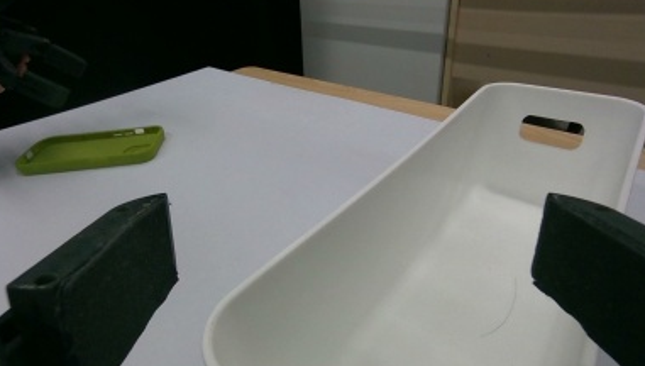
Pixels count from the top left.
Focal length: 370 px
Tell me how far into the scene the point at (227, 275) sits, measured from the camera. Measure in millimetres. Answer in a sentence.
The distance between the lens and the point at (227, 275) is 257 mm.

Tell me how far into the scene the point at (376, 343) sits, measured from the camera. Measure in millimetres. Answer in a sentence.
The distance between the lens and the point at (376, 343) is 205 mm.

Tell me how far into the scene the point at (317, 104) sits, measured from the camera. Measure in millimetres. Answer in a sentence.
The distance between the lens and the point at (317, 104) is 525 mm.

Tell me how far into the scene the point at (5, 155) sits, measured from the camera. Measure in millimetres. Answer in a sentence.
The distance between the lens and the point at (5, 155) is 446 mm.

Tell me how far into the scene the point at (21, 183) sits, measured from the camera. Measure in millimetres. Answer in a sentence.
The distance between the lens and the point at (21, 183) is 383 mm.

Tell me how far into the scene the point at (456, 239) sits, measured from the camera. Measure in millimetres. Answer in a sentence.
The distance between the lens and the point at (456, 239) is 272 mm.

